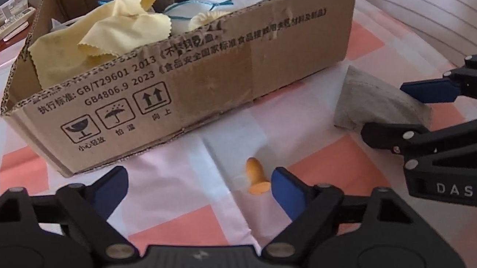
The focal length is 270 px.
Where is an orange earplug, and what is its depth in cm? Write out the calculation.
Position in the image: (257, 177)
Opposite edges: (254, 157), (260, 194)
Span in pixels = sqrt((260 - 254)**2 + (194 - 157)**2) = 37 px
Real span ~ 2.3 cm
Distance from the camera = focal length * real span / span in pixels = 270 * 2.3 / 37 = 16.8 cm
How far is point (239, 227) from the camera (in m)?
0.146
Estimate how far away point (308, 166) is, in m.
0.167
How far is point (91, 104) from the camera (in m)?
0.147
